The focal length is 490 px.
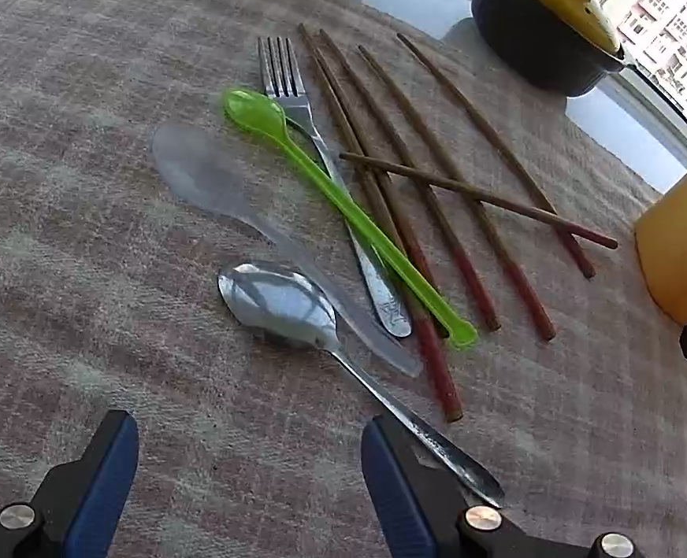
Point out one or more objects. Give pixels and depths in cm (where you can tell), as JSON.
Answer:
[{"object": "clear plastic spoon", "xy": [204, 172]}, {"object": "metal spoon", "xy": [283, 303], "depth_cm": 19.5}, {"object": "metal fork", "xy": [289, 79], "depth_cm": 26.2}, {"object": "green plastic spoon", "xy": [321, 172], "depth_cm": 22.8}]

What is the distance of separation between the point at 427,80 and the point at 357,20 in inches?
2.75

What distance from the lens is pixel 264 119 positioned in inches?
9.09

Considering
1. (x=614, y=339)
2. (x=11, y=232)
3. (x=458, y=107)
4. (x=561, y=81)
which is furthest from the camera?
(x=561, y=81)

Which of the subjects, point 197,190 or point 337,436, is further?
point 197,190

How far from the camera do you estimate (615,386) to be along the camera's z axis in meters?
0.268

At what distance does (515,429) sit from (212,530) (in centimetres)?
14.9

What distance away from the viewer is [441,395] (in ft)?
0.677

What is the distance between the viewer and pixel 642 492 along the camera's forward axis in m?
0.243

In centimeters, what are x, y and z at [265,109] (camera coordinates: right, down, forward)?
(-3.7, -8.6, 23.4)

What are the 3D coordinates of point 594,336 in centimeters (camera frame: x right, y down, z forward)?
(16.0, 3.3, 27.7)

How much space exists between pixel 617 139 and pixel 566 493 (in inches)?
15.55

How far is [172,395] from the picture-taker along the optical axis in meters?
0.162

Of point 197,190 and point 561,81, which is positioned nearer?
point 197,190

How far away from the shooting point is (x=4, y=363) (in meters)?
0.139

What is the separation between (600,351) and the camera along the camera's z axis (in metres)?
0.274

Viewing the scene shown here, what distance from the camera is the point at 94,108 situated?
0.203m

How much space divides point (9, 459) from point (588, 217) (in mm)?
380
